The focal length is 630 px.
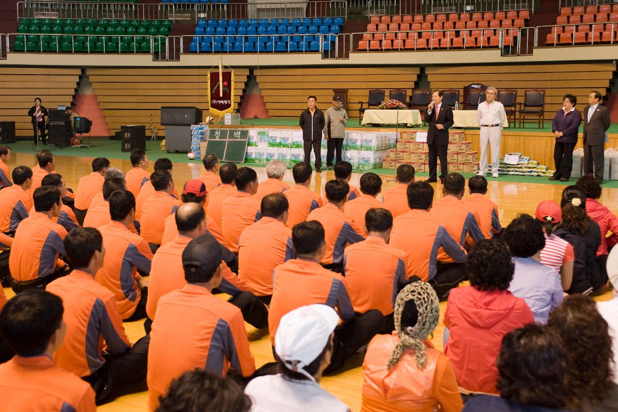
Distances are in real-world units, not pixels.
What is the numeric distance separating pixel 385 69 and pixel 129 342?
54.4 ft

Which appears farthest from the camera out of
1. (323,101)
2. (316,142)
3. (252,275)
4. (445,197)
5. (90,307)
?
(323,101)

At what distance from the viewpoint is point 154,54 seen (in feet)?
67.6

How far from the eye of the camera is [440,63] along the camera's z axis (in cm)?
1806

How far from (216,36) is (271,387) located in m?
19.5

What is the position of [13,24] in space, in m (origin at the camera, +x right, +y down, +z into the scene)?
(-10.42, -6.39, 22.20)

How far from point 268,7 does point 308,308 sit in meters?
21.8

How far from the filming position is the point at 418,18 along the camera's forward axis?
1917cm

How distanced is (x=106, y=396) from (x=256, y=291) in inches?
56.0

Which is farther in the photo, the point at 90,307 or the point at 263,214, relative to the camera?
the point at 263,214

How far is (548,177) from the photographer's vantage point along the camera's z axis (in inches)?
459

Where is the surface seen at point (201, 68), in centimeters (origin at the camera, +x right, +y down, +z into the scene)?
(-349, -447, 2047)

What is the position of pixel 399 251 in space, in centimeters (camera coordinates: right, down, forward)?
(59, 30, 412)

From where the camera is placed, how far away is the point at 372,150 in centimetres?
1305

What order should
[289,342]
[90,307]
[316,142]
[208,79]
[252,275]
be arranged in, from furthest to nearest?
1. [208,79]
2. [316,142]
3. [252,275]
4. [90,307]
5. [289,342]

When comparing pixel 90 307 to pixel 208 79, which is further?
pixel 208 79

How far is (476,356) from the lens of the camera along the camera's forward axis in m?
3.04

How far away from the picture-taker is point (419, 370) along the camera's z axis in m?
2.61

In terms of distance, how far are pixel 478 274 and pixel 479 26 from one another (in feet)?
54.3

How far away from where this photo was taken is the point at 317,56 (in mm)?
19188

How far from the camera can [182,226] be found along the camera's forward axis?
4.07 metres

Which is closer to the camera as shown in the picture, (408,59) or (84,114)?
(408,59)

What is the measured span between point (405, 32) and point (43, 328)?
57.2 feet
